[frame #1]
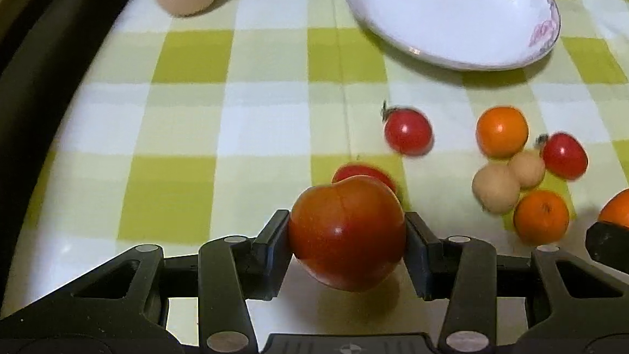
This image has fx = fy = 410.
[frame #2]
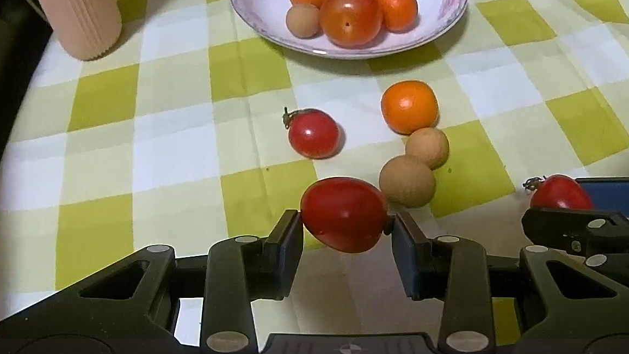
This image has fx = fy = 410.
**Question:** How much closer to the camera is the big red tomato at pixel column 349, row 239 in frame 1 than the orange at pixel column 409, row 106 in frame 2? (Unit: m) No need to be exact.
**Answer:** 0.11 metres

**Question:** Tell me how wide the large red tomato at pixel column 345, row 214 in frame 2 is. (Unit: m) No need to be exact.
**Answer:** About 0.03 metres

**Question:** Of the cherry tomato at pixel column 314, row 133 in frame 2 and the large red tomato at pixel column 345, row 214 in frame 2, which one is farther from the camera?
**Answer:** The cherry tomato

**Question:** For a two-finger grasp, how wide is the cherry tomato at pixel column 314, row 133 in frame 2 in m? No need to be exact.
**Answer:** About 0.03 metres

